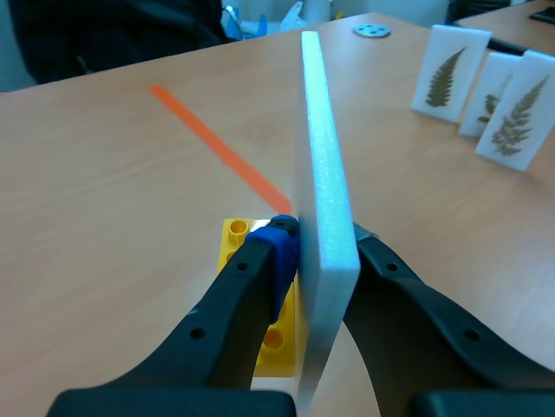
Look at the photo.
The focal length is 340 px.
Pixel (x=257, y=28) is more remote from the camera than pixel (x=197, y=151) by 55.5 in.
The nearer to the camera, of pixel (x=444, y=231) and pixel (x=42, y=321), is pixel (x=42, y=321).
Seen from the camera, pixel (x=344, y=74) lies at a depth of 20.8 in.
